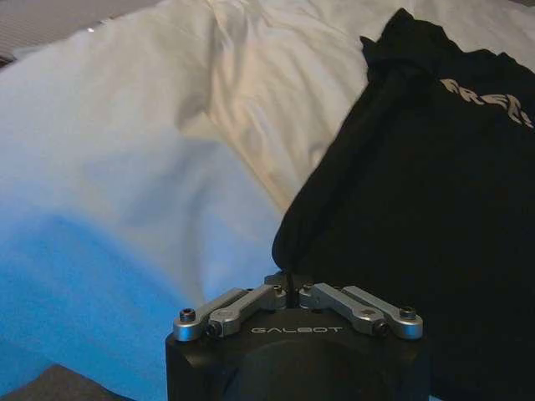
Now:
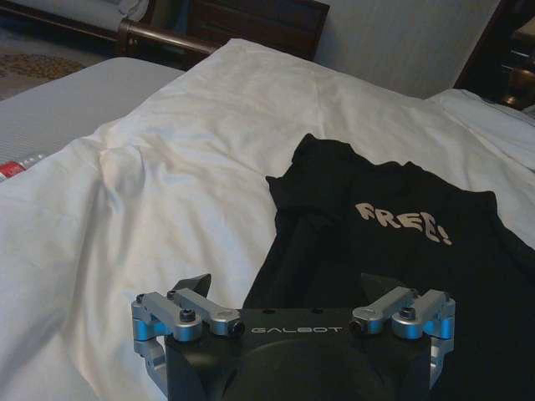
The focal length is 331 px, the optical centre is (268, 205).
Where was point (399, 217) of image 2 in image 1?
[483, 97]
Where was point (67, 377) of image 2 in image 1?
[217, 133]
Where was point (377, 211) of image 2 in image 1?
[461, 89]
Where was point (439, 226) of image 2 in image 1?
[522, 112]
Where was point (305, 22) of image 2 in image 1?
out of view
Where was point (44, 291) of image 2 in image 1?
[192, 80]
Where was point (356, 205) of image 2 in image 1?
[441, 80]
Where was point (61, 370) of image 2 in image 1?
[212, 129]
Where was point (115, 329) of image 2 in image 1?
[241, 122]
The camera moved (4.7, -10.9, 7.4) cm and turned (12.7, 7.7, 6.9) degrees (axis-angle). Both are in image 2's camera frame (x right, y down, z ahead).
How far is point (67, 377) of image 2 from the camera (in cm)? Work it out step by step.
Match in image 1: (217, 133)
Lens distortion: small
Corrected for the turn = (217, 133) rotated by (-12.7, -7.7, -6.9) degrees = (168, 216)
Parallax in y = 216 − 377 = -161 px
Pixels from centre = 216 − 205 = 11 px
Depth = (focal length × move down − pixels from centre × move ahead) / parallax = (331 × (-10.9) − 11 × 7.4) / (-161) = (-3607.9 − 81.4) / (-161) = -3689.3 / (-161) = 22.9 cm
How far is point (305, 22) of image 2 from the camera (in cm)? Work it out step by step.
Match in image 1: out of view, so can't triangulate
Depth by eye ≈ 277.7 cm
